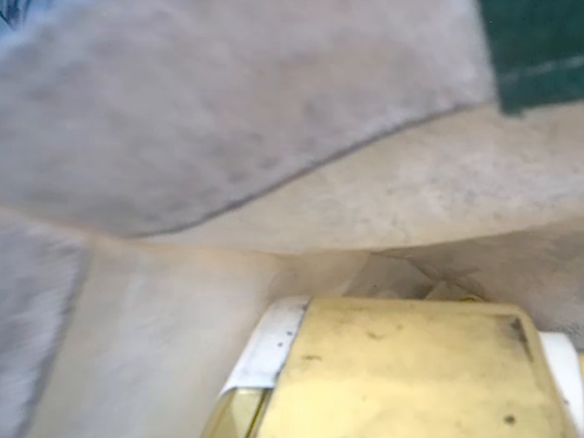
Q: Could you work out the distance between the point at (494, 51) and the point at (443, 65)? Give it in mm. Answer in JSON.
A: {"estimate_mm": 5}
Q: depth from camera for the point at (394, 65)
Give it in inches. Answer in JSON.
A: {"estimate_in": 2.3}
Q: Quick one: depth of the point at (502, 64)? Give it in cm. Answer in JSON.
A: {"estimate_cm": 5.6}
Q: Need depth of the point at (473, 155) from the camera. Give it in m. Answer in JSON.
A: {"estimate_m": 0.067}
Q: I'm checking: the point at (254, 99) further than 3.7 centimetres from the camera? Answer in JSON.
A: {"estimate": true}
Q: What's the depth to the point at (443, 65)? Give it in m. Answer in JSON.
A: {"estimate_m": 0.057}
